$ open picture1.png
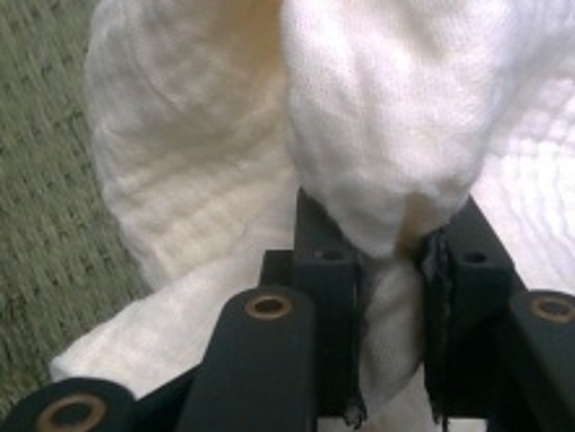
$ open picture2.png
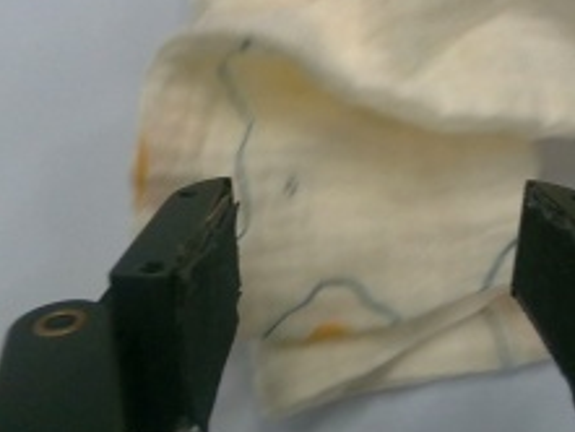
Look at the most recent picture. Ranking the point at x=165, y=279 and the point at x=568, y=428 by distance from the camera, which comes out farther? The point at x=568, y=428 is farther.
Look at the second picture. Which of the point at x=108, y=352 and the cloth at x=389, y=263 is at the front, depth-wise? The closer one is the point at x=108, y=352.
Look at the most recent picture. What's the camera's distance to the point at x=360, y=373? The point at x=360, y=373 sits about 0.135 m away.
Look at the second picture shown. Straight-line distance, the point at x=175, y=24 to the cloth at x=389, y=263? About 0.107 m, straight-line.
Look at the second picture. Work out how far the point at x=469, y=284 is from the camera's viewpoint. Roughly 0.139 m from the viewpoint.
